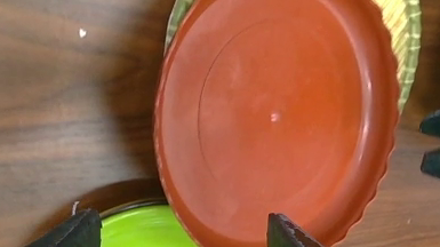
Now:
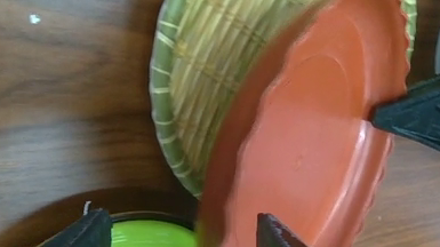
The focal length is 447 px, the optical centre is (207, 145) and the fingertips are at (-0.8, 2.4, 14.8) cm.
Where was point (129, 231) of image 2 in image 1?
[163, 214]
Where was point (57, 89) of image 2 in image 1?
[100, 91]
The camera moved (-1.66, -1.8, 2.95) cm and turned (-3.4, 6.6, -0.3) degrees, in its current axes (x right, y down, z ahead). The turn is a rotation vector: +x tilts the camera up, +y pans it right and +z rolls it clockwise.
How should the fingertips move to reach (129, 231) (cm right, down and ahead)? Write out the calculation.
Same point in image 1: (163, 214)
Lens distortion: small
With the camera's turn undone = (163, 214) rotated by (3.4, -6.6, 0.3) degrees = (110, 188)
Disparity in y = 188 - 231 = -43 px
Pixels from centre = 188 - 145 = 43 px
Depth = (focal length · move down - pixels from centre · move ahead) / disparity = (447 · (-1.8) - 43 · 2.95) / (-43) = (-804.6 - 126.85) / (-43) = -931.45 / (-43) = 21.7 cm
Right of the camera = (x - centre x) · depth / focal length = (129 - 207) · 21.7 / 447 = -3.8 cm
Down from the camera = (y - centre y) · depth / focal length = (231 - 145) · 21.7 / 447 = 4.2 cm
From the fingertips = (right, down, depth) - fingertips = (-3.8, 4.2, 21.7) - (-0.8, 2.4, 14.8) = (-3.0, 1.8, 6.9) cm
Would the fingertips close on that exact spot? no
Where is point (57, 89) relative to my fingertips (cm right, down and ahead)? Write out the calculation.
Same point in image 1: (100, 91)
Lens distortion: small
With the camera's turn undone = (100, 91) rotated by (3.4, -6.6, 0.3) degrees = (43, 61)
Disparity in y = 61 - 89 = -28 px
Pixels from centre = 61 - 145 = -84 px
Depth = (focal length · move down - pixels from centre · move ahead) / disparity = (447 · (-1.8) - (-84) · 2.95) / (-28) = (-804.6 - (-247.8)) / (-28) = -556.8 / (-28) = 19.9 cm
Right of the camera = (x - centre x) · depth / focal length = (57 - 207) · 19.9 / 447 = -6.7 cm
Down from the camera = (y - centre y) · depth / focal length = (89 - 145) · 19.9 / 447 = -2.5 cm
From the fingertips = (right, down, depth) - fingertips = (-6.7, -2.5, 19.9) - (-0.8, 2.4, 14.8) = (-5.9, -4.9, 5.1) cm
Would the fingertips close on that exact spot? no
